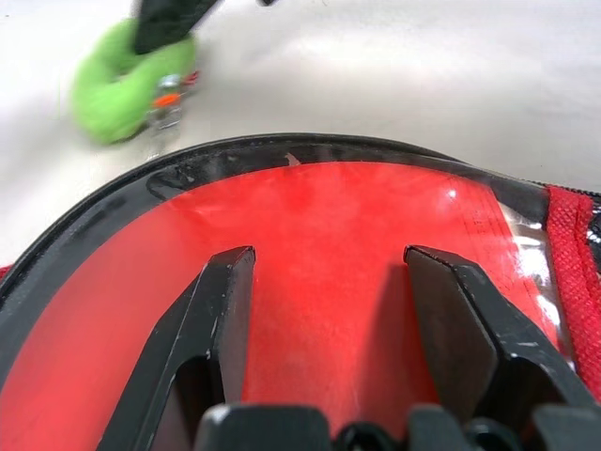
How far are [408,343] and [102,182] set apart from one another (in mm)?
143

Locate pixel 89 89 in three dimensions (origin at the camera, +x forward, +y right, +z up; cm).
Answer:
(17.5, -10.1, 6.6)

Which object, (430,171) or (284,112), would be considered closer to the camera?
(430,171)

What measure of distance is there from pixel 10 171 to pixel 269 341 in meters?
0.149

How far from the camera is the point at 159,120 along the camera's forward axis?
18.3 centimetres

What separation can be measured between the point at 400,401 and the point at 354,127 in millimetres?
120

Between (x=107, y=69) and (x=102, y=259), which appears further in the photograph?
(x=107, y=69)

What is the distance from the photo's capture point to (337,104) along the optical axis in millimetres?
179

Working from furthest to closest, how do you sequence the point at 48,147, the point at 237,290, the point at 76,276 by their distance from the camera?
the point at 48,147, the point at 76,276, the point at 237,290

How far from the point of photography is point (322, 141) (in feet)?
0.464

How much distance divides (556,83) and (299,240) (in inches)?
6.03

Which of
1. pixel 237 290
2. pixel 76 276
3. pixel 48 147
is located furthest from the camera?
pixel 48 147

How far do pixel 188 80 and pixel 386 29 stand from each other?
11.7 cm

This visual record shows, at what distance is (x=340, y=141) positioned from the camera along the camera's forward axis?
0.140 metres

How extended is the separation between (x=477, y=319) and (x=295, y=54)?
0.607ft

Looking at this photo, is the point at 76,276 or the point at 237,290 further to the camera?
the point at 76,276

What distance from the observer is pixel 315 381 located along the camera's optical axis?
91 mm

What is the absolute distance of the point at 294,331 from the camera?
0.099 m

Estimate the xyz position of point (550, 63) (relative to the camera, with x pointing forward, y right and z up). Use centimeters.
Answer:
(18.3, 12.5, 8.2)

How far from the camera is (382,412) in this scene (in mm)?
86

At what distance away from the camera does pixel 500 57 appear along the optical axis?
0.621 ft

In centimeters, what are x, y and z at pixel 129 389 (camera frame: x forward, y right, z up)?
(5.6, -2.6, -2.5)

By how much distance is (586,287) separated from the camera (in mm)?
94
